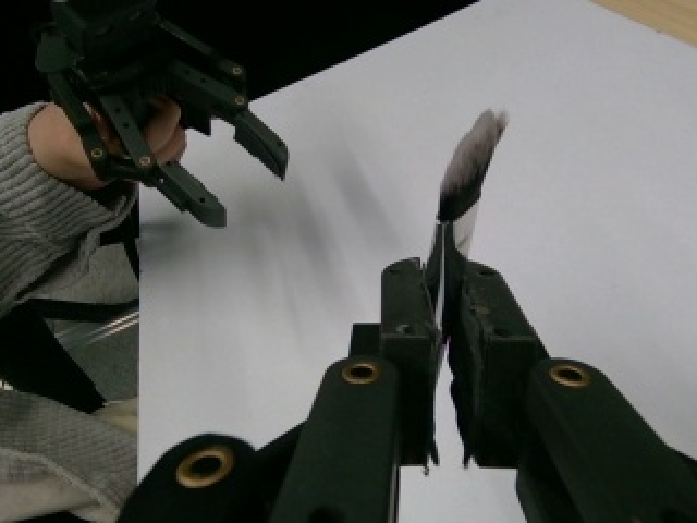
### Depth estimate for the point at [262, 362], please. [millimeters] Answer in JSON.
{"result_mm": 316}

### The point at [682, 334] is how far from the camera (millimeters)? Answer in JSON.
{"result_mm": 233}

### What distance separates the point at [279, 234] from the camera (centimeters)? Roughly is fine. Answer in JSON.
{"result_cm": 39}

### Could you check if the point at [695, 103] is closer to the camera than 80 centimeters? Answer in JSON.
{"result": true}

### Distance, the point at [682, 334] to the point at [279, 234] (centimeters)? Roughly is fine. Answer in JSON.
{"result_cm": 29}

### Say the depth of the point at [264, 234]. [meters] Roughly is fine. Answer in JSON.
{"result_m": 0.40}

